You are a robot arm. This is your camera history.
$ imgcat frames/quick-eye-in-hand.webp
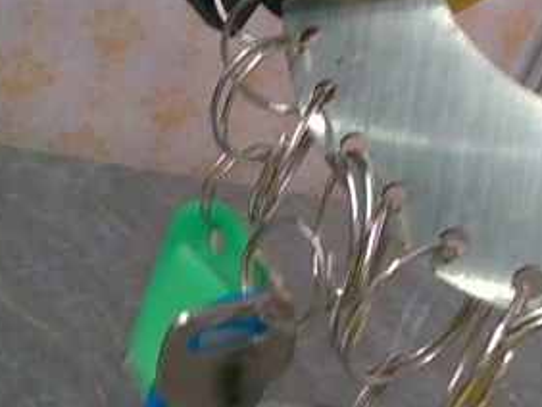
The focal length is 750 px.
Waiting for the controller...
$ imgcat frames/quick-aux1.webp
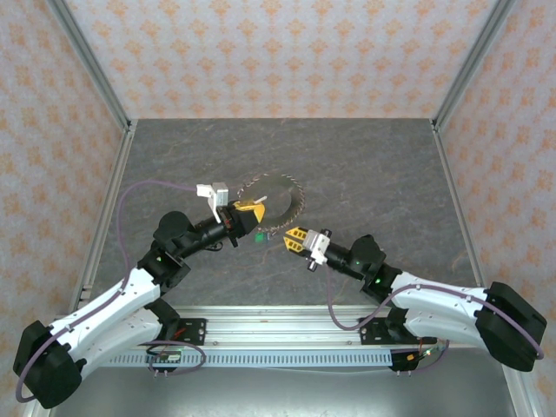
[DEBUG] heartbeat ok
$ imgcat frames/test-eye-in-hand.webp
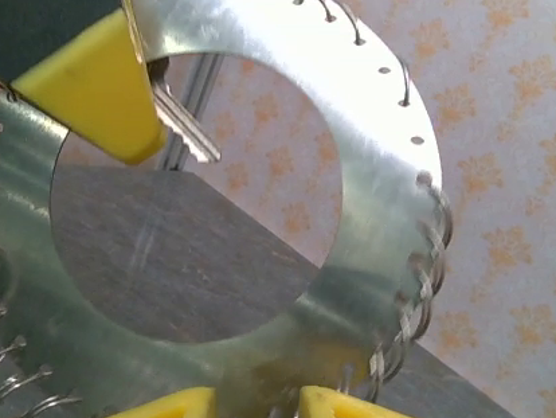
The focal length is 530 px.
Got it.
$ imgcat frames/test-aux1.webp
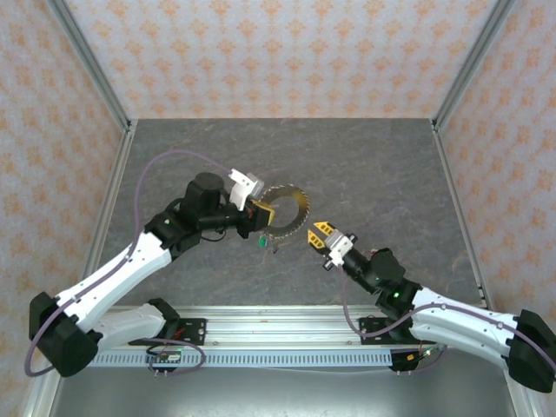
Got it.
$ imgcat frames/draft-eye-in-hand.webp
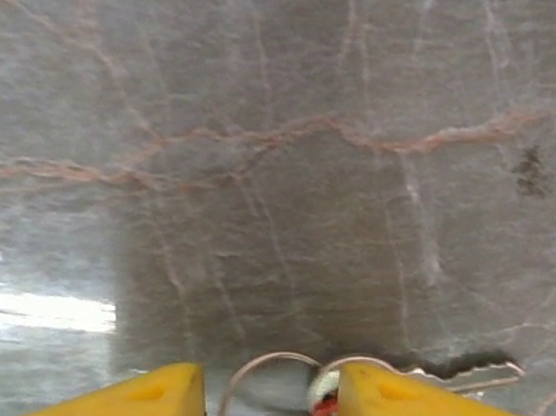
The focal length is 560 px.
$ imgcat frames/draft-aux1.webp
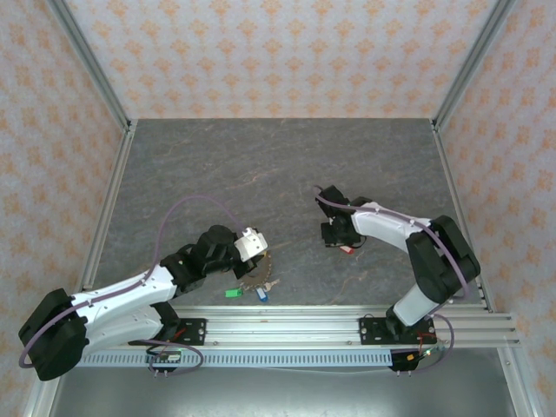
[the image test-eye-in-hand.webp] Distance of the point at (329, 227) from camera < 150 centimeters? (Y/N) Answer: Y
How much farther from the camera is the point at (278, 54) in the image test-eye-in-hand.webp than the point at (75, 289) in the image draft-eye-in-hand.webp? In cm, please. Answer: 5.4 centimeters
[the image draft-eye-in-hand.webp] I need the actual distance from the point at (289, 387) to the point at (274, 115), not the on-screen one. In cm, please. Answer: 5.1 centimeters
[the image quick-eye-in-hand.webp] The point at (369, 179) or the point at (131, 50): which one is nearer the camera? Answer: the point at (369, 179)
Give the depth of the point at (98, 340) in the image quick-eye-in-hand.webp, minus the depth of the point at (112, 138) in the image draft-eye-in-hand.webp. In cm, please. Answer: 36.2 centimeters
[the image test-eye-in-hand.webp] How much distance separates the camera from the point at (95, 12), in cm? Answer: 13.6 centimeters
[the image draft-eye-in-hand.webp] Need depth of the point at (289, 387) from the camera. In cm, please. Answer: 10.6 centimeters
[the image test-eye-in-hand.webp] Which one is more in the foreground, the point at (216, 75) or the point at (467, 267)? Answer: the point at (467, 267)
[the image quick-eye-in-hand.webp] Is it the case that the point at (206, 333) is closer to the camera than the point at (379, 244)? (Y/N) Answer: N
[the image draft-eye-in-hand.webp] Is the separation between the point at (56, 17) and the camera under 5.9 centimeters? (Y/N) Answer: N
